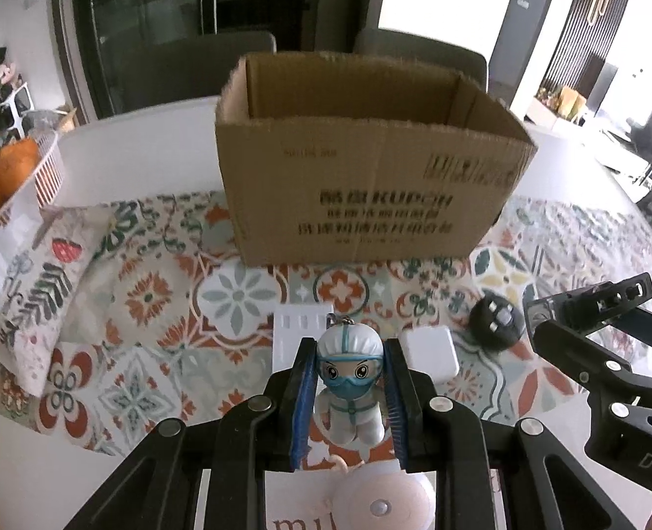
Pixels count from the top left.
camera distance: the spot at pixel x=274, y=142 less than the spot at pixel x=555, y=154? Yep
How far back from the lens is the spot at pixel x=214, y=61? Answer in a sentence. The z-distance from the camera to the spot at pixel x=214, y=61 is 0.491 meters.
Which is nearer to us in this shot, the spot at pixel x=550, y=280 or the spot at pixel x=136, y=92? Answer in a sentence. Comparing the spot at pixel x=550, y=280 with the spot at pixel x=136, y=92, the nearer to the camera is the spot at pixel x=550, y=280.
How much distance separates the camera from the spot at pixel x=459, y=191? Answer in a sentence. The z-distance from the camera to the spot at pixel x=459, y=191 is 0.210 meters.
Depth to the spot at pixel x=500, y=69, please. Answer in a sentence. The spot at pixel x=500, y=69 lies at roughly 2.414 meters from the camera.
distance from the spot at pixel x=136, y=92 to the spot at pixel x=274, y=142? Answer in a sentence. The Euclidean distance from the spot at pixel x=136, y=92 to the spot at pixel x=274, y=142 measures 0.605 meters.
